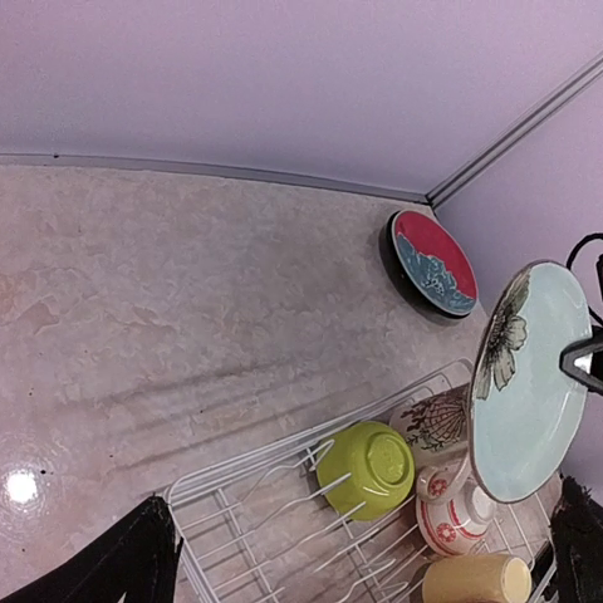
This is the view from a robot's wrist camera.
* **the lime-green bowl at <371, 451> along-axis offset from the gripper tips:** 25.4 cm
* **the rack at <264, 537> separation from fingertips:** 34.6 cm
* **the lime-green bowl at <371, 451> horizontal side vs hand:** Right
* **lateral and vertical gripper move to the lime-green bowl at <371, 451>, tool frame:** Right 1.5 cm, then down 23.2 cm
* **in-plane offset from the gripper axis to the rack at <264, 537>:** Left 8.9 cm, then down 28.1 cm
